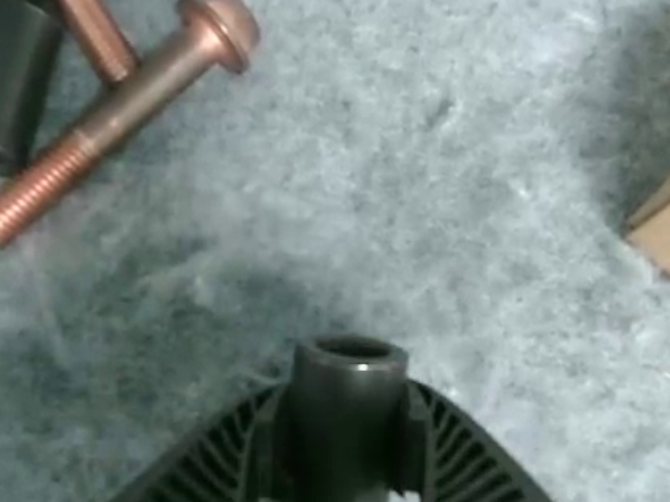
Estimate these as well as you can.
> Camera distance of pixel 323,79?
170mm
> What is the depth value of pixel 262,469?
110mm
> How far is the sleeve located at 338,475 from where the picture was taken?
115mm
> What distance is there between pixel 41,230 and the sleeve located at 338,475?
82mm
